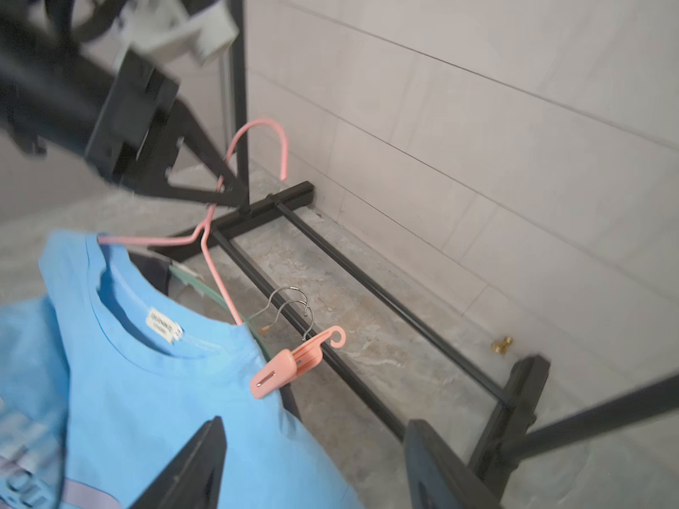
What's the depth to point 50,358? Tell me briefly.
24.2 centimeters.
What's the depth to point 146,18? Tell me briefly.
19.9 centimeters.
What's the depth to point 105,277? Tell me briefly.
26.2 centimeters.
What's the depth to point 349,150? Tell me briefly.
57.6 centimeters.
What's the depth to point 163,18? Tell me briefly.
20.5 centimeters.
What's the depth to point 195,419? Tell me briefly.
22.3 centimeters.
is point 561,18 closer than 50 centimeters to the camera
Yep.
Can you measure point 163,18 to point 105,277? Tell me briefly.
Just about 21.7 centimeters.
